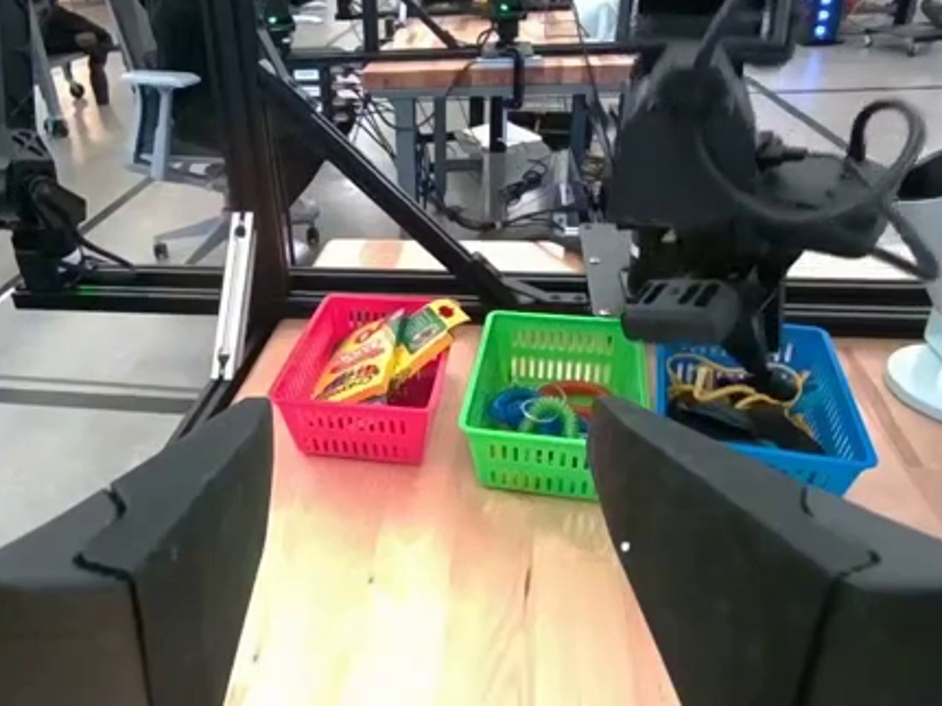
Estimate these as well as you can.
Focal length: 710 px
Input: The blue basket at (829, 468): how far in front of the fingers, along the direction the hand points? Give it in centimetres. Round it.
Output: 24
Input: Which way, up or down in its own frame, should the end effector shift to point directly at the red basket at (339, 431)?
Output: down
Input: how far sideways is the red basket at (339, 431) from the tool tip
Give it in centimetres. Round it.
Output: 3 left
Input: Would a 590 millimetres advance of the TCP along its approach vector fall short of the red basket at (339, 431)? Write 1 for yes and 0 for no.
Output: 0
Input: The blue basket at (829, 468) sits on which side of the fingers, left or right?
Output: right
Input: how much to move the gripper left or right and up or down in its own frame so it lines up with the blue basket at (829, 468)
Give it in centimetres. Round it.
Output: 24 right, 16 down
